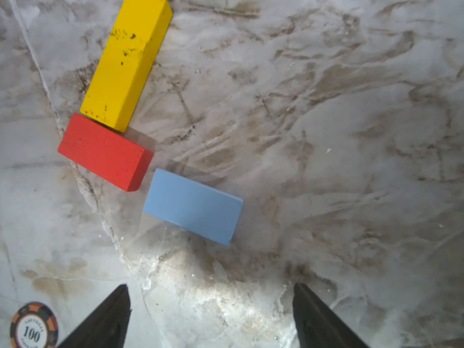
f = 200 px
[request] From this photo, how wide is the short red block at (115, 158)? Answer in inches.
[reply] 1.1 inches, roughly.
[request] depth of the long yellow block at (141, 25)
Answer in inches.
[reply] The long yellow block at (141, 25) sits about 5.4 inches away.
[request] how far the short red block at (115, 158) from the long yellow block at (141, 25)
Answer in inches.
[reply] Somewhere around 3.4 inches.
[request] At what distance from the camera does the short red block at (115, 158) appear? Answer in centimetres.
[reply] It's about 13.6 centimetres away.
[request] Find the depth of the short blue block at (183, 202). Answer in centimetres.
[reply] Looks like 12.8 centimetres.
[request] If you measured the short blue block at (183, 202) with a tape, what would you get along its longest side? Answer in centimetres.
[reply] Looks like 5.9 centimetres.
